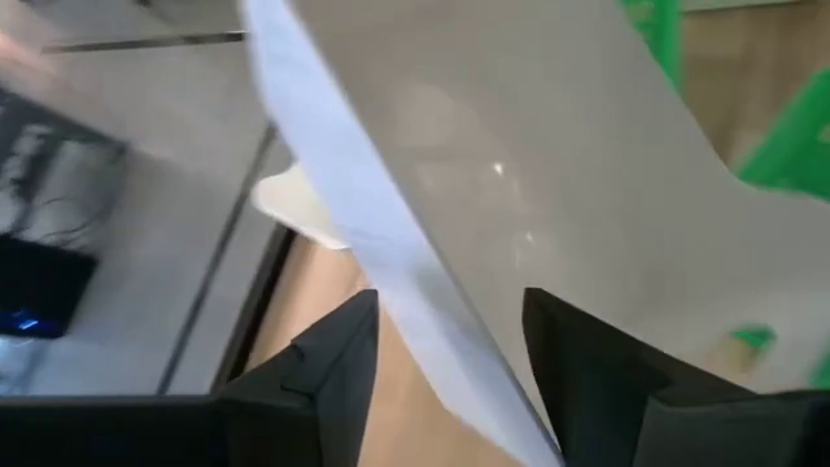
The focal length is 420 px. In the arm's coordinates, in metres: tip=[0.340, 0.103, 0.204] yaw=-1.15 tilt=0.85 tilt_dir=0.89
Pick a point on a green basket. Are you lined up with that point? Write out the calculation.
Green basket: pixel (787, 164)
Where the gripper would land if lowered straight down: (578, 371)
Gap right in the picture ≈ 0.145 m
Gap up in the picture ≈ 0.120 m
Picture right, in the arm's axes = (cos(yaw), sin(yaw)) = (cos(-1.15), sin(-1.15)) = (0.408, -0.913)
Picture up, in the arm's axes = (-sin(yaw), cos(yaw)) = (0.913, 0.408)
Move = gap right × picture right + gap up × picture up = 0.145 × (0.408, -0.913) + 0.120 × (0.913, 0.408) = (0.169, -0.083) m
New position = tip + move = (0.340, 0.103) + (0.169, -0.083) = (0.509, 0.020) m
Length of the move = √(0.169² + (-0.083)²) = 0.188 m
Lined up (within 0.02 m)? 0.188 ≥ 0.02, so no
